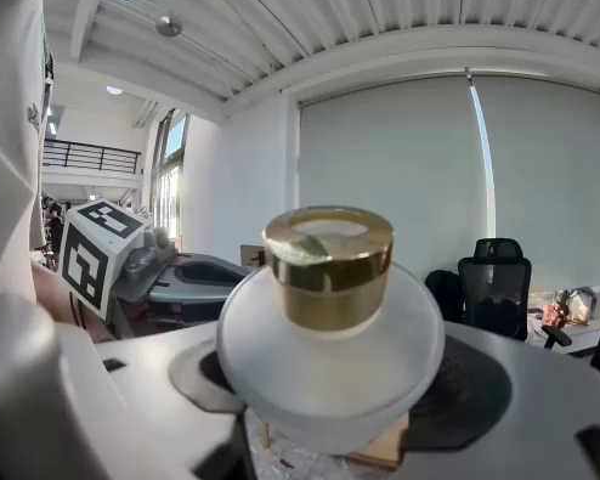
Operator: Out of point [304, 95] and point [201, 153], which is closer in? Format: JSON
Robot: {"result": "point [304, 95]"}
Operator: Which has more distance from the camera: point [417, 186] or point [289, 182]? Format: JSON
Robot: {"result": "point [289, 182]"}
Operator: How far back from the lens is point [260, 187] (cm)? Format: JSON
Robot: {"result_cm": 198}
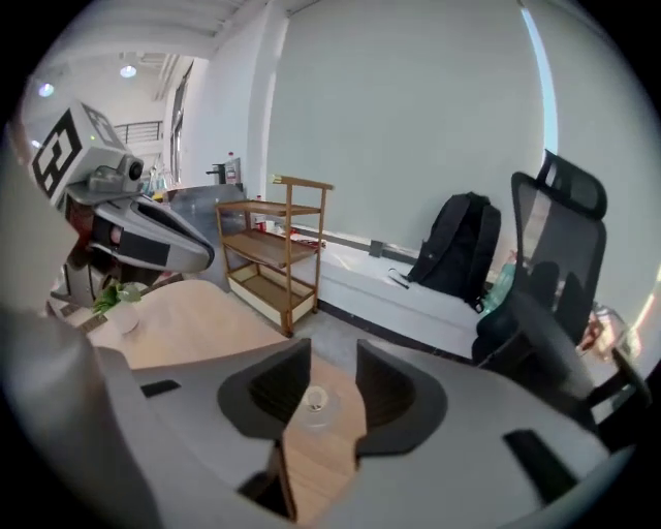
Operator: Out of point [405, 132] and point [211, 187], which is closer in? Format: JSON
Robot: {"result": "point [405, 132]"}
Operator: Which has more distance from the camera: point [455, 256] or point [338, 170]? Format: JSON
Robot: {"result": "point [338, 170]"}
Operator: How far back from the lens is point [380, 258] (cm)? Format: JSON
Robot: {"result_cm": 100}
